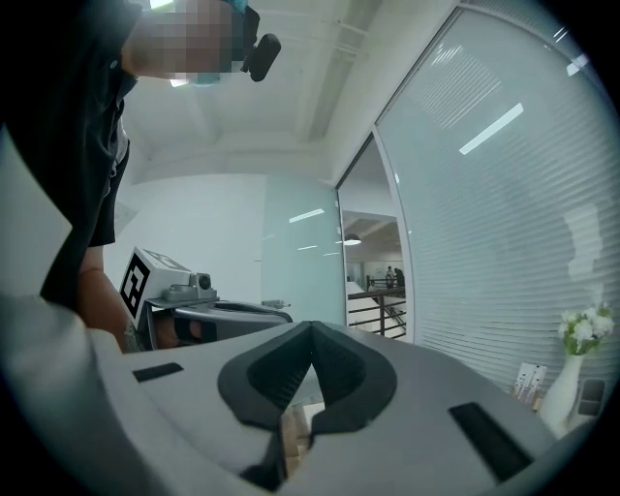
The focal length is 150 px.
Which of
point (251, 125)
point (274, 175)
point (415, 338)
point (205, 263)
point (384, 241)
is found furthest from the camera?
point (384, 241)

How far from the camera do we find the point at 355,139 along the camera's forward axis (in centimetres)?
124.8

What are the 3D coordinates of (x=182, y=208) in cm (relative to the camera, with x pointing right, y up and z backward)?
(-160.1, 49.2, -142.6)

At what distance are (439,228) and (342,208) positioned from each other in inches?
60.65

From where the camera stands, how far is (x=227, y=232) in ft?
4.900

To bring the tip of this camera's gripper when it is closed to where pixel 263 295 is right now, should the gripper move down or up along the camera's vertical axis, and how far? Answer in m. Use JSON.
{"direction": "down", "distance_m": 0.399}

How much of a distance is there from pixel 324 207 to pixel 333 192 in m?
0.286

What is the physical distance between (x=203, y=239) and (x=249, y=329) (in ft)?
5.776

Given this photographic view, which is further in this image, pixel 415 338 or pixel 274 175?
pixel 274 175

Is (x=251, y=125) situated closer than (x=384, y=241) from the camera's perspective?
Yes

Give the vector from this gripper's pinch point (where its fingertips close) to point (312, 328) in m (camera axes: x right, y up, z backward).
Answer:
(0.007, -0.007, 0.006)

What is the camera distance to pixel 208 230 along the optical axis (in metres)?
1.452

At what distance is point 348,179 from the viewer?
1769mm

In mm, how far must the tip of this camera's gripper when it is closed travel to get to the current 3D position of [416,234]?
815

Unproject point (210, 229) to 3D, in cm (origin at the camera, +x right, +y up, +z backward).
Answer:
(-114.9, 22.0, -145.9)

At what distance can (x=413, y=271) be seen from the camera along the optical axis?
0.692 m

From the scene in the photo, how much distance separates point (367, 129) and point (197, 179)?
208.1 centimetres

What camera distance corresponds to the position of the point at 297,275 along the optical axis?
1.459 meters

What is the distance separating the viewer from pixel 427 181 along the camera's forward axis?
1.916ft

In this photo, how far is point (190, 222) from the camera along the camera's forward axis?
55.89 inches

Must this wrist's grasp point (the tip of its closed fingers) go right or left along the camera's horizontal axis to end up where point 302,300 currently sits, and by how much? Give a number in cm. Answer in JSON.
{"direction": "left", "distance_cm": 8.4}

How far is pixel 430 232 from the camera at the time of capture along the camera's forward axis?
59.2 centimetres

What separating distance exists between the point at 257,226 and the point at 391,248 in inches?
96.88

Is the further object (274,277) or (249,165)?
(249,165)

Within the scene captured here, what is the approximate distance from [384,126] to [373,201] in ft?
4.597

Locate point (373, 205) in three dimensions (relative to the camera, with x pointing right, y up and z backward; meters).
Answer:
(0.970, 0.669, -2.143)

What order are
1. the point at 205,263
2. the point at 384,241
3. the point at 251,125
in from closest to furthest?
the point at 205,263, the point at 251,125, the point at 384,241
